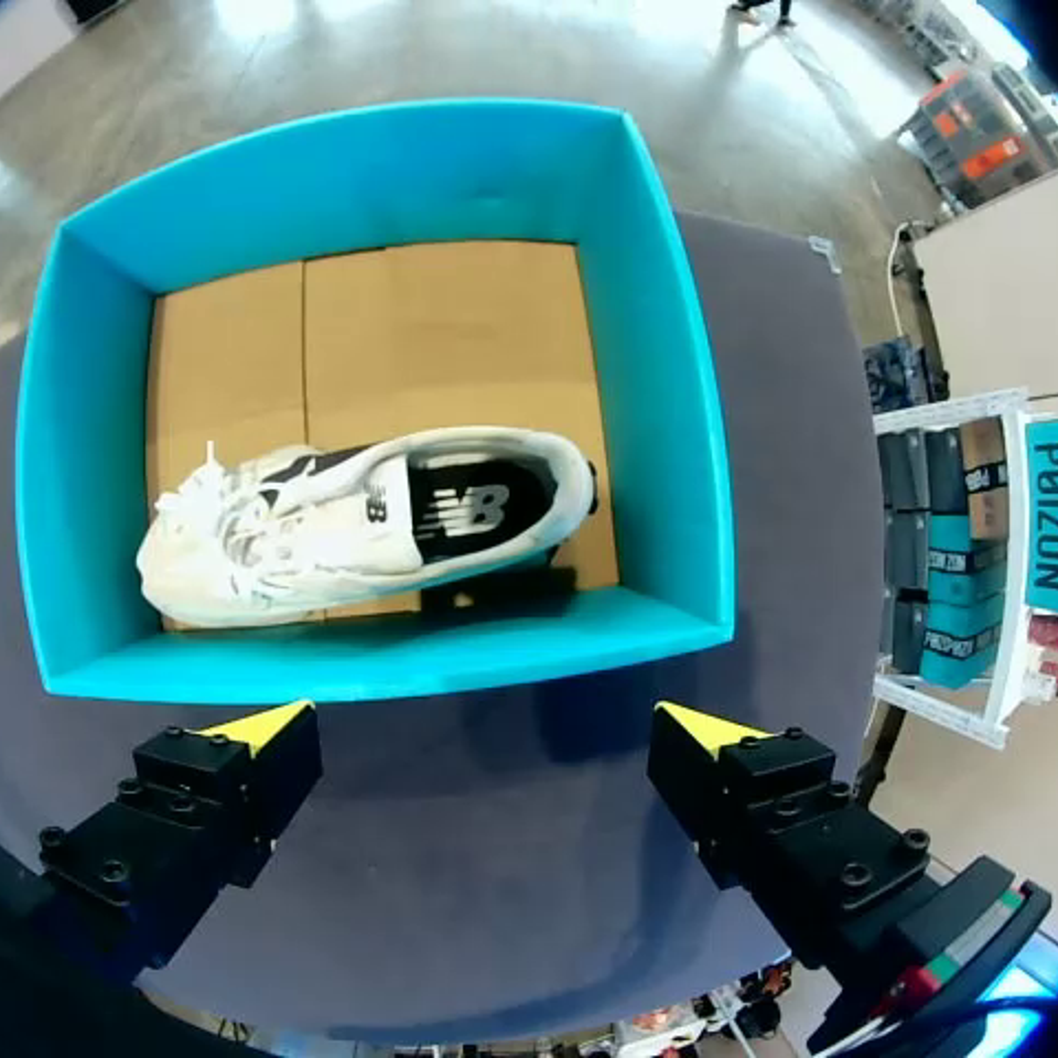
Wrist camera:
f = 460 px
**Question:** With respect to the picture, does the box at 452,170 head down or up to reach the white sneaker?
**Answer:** Down.

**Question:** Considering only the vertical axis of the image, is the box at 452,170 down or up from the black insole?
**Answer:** Up.

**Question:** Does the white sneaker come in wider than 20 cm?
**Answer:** No.

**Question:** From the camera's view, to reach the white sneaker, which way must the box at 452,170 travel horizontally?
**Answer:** Left.

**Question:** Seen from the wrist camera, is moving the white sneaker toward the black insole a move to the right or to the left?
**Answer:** Right.

